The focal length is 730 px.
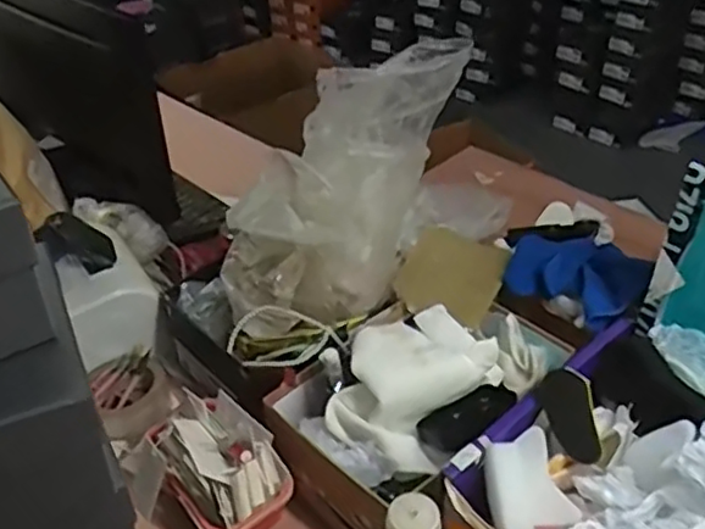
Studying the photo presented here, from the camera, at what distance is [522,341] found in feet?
2.65

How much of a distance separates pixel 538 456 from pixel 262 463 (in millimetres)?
258

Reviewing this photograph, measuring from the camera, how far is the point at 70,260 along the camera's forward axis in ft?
2.92

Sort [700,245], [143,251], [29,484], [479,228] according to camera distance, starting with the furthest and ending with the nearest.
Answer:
[143,251] > [479,228] > [700,245] > [29,484]

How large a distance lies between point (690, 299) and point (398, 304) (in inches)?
12.27

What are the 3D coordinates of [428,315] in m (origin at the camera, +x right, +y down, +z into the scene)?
(0.086, 0.057, 0.822)

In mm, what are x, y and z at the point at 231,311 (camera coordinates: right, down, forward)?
(-148, 57, 891)

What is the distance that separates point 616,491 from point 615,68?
7.875 feet

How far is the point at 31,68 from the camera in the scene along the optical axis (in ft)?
3.41

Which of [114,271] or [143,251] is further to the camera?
[143,251]

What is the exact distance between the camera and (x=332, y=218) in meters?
0.83

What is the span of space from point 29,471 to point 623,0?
268.4 centimetres

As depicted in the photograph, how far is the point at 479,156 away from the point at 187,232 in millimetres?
548

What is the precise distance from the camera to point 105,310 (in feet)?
2.83

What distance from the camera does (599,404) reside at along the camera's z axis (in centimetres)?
75.9

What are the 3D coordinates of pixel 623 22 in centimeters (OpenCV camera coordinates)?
(96.1, -85.7, 258.8)

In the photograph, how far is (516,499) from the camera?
0.62 meters

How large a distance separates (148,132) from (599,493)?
77.1 cm

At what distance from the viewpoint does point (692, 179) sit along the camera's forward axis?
0.66 metres

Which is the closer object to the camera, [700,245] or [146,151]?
[700,245]

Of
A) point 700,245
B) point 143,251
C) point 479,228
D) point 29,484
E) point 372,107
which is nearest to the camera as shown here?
point 29,484

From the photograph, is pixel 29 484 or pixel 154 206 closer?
pixel 29 484

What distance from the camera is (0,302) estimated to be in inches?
15.32
